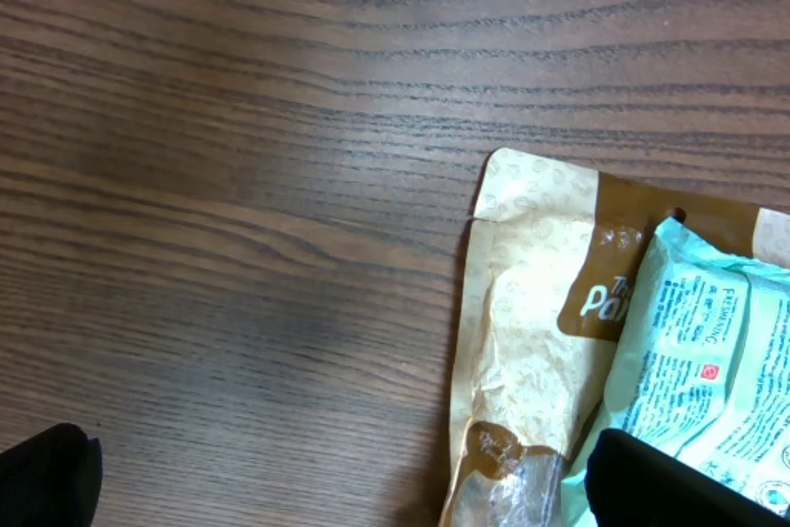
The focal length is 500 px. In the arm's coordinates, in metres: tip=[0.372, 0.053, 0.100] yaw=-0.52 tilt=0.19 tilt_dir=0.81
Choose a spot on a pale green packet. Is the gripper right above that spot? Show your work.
Pale green packet: pixel (713, 384)
Spot straight below the gripper: (315, 291)
Offset right in the image: about 0.140 m
Offset up in the image: about -0.025 m
Image right, in the arm's axes = (cos(yaw), sin(yaw)) = (cos(-0.52), sin(-0.52)) = (0.868, -0.497)
Image up, in the arm's axes = (-sin(yaw), cos(yaw)) = (0.497, 0.868)
Move = offset right * image right + offset up * image up = 0.140 * (0.868, -0.497) + (-0.025) * (0.497, 0.868) = (0.109, -0.091) m
Goal = tip + move = (0.372, 0.053) + (0.109, -0.091) = (0.481, -0.038) m
Distance to move = sqrt(0.109^2 + (-0.091)^2) = 0.142 m
Lined up (within 0.02 m)? 0.142 >= 0.02, so no
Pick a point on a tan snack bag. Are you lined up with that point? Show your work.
Tan snack bag: pixel (566, 222)
Spot straight below the gripper: (315, 291)
Offset right in the image: about 0.094 m
Offset up in the image: about 0.029 m
Image right, in the arm's axes = (cos(yaw), sin(yaw)) = (cos(-0.52), sin(-0.52)) = (0.868, -0.497)
Image up, in the arm's axes = (-sin(yaw), cos(yaw)) = (0.497, 0.868)
Move = offset right * image right + offset up * image up = 0.094 * (0.868, -0.497) + 0.029 * (0.497, 0.868) = (0.096, -0.022) m
Goal = tip + move = (0.372, 0.053) + (0.096, -0.022) = (0.468, 0.031) m
Distance to move = sqrt(0.096^2 + (-0.022)^2) = 0.098 m
Lined up (within 0.02 m)? 0.098 >= 0.02, so no
